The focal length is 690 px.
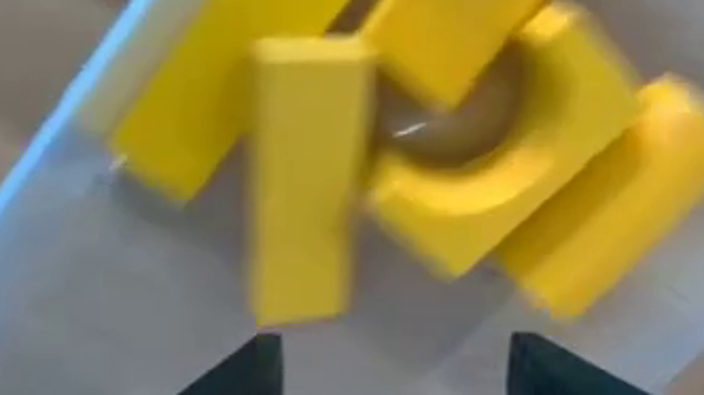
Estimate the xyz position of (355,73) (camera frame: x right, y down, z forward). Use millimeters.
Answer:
(1, -27, 152)

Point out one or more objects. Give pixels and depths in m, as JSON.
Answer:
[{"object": "yellow blocks", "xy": [442, 94], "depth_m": 0.167}]

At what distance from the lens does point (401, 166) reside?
17.8cm

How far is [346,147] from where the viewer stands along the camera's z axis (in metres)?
0.159

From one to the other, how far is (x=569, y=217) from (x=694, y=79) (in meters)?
0.057

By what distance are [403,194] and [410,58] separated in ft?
0.104

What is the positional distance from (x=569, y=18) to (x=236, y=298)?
122 mm

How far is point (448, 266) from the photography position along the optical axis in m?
0.172

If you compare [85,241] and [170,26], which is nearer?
[170,26]

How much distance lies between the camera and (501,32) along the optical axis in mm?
162

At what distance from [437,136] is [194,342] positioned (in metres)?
0.100

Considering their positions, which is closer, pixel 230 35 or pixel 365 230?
pixel 230 35

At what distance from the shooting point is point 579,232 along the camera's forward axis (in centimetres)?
17.3

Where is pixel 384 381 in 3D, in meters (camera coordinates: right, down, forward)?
(0.011, 0.061, 0.226)

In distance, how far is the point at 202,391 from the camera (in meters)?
0.081

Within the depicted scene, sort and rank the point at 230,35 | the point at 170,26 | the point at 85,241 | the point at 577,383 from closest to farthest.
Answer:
the point at 577,383 < the point at 230,35 < the point at 170,26 < the point at 85,241

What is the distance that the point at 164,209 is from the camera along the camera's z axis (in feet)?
0.651

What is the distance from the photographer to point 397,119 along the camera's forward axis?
185 millimetres
